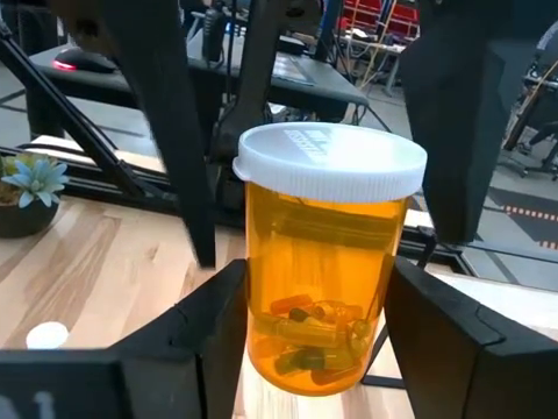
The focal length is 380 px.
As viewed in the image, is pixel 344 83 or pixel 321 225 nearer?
pixel 321 225

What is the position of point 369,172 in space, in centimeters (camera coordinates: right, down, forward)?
(1.8, -0.7, 7.5)

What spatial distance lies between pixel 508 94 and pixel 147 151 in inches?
102.23

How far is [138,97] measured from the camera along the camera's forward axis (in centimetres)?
8.3

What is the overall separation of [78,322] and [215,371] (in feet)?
1.16

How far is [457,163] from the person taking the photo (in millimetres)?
109

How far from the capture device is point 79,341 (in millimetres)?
345

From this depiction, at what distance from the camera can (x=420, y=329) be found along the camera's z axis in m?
0.08

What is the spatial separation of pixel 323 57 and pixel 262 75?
0.92 meters

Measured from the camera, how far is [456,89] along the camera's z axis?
0.11 metres

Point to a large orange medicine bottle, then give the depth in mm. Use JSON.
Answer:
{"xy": [327, 268], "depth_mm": 87}

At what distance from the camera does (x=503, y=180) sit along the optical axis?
3.66 meters

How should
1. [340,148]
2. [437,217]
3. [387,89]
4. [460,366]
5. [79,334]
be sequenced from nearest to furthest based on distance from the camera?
[460,366] < [340,148] < [437,217] < [79,334] < [387,89]

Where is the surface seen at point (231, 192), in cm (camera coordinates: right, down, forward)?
(-6.8, -2.4, 54.1)

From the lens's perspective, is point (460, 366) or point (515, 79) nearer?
point (460, 366)

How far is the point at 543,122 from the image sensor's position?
156.99 inches

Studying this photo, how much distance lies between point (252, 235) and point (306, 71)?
1.03m

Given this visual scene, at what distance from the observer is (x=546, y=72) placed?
3.79 m
